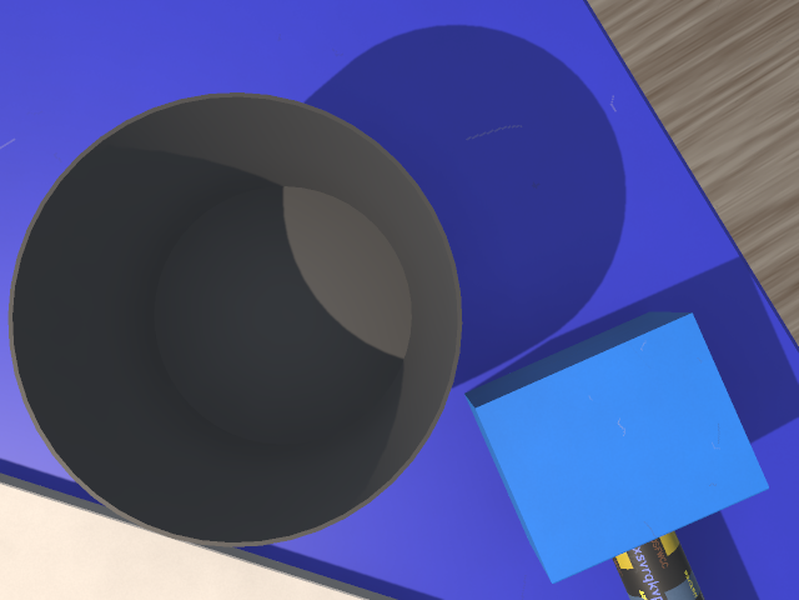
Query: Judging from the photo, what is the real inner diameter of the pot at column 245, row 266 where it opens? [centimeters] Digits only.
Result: 11.1
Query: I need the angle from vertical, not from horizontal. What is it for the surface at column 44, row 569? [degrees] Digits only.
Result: 90
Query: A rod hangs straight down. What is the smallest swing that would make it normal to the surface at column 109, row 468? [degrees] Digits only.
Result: 86
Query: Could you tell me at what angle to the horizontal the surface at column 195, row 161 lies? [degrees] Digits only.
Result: 83
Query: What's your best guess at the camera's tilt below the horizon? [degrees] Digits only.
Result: 90
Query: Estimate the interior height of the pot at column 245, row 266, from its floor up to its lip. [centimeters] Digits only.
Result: 8.9
